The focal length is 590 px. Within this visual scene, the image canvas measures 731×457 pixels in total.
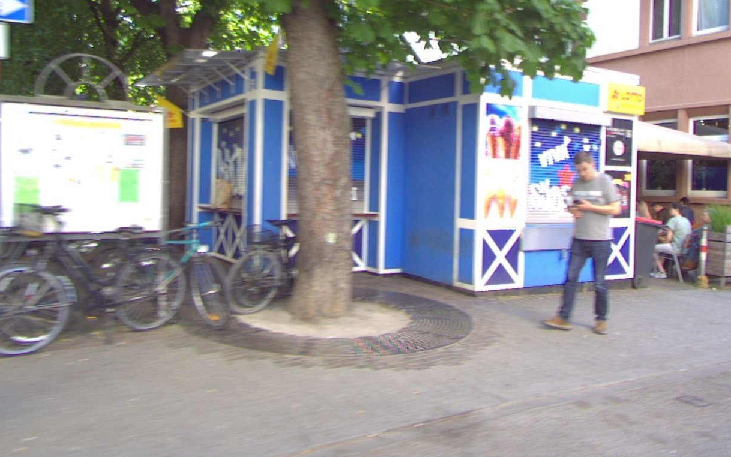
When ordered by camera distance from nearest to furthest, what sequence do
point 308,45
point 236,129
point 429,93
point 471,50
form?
point 308,45, point 471,50, point 429,93, point 236,129

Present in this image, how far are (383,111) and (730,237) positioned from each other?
20.7 ft

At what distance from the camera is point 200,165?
10.00 metres

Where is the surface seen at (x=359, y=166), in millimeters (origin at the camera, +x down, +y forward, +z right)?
(-913, 8960, -98)

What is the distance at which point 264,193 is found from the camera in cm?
774

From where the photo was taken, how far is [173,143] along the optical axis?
442 inches

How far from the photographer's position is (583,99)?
860 centimetres

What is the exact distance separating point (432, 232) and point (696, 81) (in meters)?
10.2

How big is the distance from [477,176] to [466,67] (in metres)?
1.33

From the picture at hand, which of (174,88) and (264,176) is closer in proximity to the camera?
(264,176)

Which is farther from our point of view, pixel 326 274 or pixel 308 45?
pixel 326 274

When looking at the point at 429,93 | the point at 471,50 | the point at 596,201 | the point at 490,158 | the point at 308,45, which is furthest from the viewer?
the point at 429,93

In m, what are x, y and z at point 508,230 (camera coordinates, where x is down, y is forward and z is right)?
(0.02, 8.00, 1.88)

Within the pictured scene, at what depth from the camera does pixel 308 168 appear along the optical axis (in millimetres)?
6142

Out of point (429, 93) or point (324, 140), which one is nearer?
point (324, 140)

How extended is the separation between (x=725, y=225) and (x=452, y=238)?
551cm

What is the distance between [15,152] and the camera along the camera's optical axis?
4802 mm

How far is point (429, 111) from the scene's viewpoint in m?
8.28

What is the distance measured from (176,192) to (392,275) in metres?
5.01

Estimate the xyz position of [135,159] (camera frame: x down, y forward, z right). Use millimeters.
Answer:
(-614, 5383, -2154)

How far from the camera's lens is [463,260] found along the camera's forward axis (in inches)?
306

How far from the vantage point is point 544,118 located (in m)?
8.17

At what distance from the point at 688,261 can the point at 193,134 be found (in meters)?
8.90
